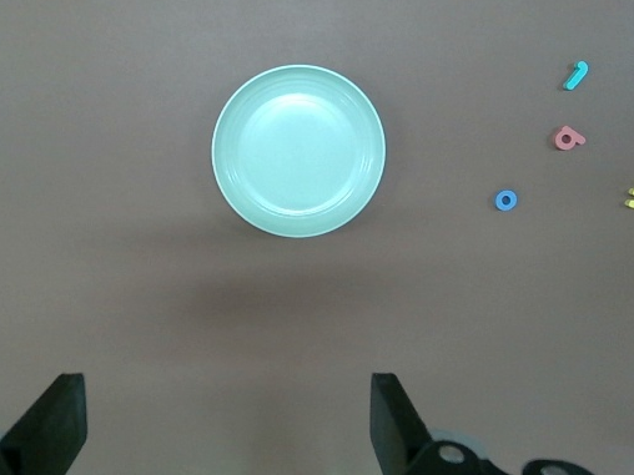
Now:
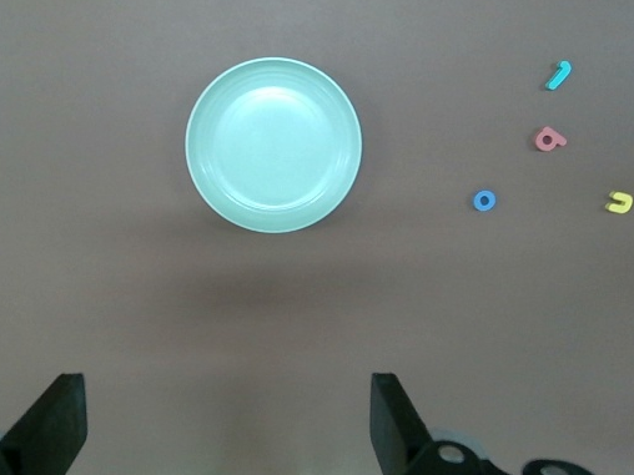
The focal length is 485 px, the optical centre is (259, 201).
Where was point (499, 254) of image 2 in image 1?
[522, 253]
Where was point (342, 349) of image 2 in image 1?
[369, 351]
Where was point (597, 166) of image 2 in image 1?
[615, 163]
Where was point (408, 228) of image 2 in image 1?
[432, 229]
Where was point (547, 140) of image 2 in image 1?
[566, 139]
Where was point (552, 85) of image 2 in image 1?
[569, 85]
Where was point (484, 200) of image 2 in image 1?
[506, 199]
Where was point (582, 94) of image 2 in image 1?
[599, 93]
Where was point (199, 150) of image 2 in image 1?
[224, 157]
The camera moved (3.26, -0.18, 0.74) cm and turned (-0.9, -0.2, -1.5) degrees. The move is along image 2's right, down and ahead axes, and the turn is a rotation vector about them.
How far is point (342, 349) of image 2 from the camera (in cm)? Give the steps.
In image 1: (369, 351)
Lens distortion: small
Corrected for the turn = (369, 351) rotated by (0.9, 0.2, 1.5) degrees = (366, 346)
Shift in x = 366 - 342 = 24 px
Pixels from centre = 366 - 259 = 107 px
Depth = (focal length * move right - pixels from centre * move ahead) / shift = (485 * 3.26 - 107 * 0.74) / 24 = (1581.1 - 79.18) / 24 = 1501.92 / 24 = 62.6 cm
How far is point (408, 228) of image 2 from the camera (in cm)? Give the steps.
In image 1: (432, 229)
Lens distortion: small
Corrected for the turn = (432, 229) rotated by (0.9, 0.2, 1.5) degrees = (433, 226)
Shift in x = 433 - 408 = 25 px
Pixels from centre = 433 - 259 = 174 px
Depth = (focal length * move right - pixels from centre * move ahead) / shift = (485 * 3.26 - 174 * 0.74) / 25 = (1581.1 - 128.76) / 25 = 1452.34 / 25 = 58.1 cm
